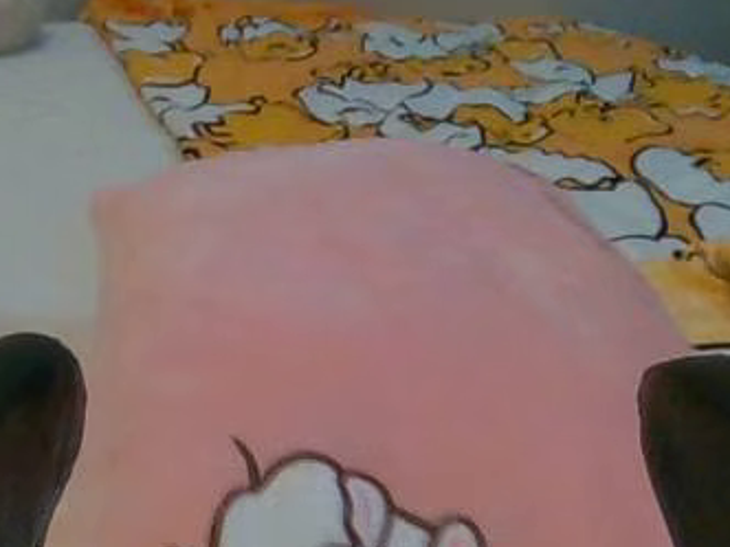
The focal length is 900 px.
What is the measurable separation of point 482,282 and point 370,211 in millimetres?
64

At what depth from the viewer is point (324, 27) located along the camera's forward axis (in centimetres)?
121.7

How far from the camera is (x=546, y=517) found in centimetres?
24.0

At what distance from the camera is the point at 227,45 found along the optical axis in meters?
1.088

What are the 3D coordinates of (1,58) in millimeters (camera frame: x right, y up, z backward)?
(-421, 249, -1007)

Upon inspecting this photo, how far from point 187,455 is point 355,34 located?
1.019 m

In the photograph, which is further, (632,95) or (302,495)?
(632,95)

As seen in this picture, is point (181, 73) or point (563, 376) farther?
point (181, 73)

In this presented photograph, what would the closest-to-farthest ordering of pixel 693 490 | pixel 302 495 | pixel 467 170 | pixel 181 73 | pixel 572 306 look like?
pixel 693 490, pixel 302 495, pixel 572 306, pixel 467 170, pixel 181 73

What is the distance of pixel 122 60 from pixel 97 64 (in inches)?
1.10

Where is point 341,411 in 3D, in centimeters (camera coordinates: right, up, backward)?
(-0.7, -4.1, -25.9)

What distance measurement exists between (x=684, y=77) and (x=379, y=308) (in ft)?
3.061

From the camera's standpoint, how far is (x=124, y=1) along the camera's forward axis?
122.4cm

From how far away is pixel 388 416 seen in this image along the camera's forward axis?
0.854ft

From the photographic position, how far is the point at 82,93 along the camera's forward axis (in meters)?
0.914

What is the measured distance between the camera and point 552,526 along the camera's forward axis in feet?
0.782

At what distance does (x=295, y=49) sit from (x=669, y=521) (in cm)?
104.7

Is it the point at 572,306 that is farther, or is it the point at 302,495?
the point at 572,306

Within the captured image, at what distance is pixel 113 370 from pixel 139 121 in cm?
59.1

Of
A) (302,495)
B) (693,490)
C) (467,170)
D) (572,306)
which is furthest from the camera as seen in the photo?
(467,170)

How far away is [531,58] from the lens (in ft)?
3.801

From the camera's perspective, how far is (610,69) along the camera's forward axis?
1.130 meters

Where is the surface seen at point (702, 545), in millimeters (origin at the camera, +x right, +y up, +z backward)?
(34, -28, -92)
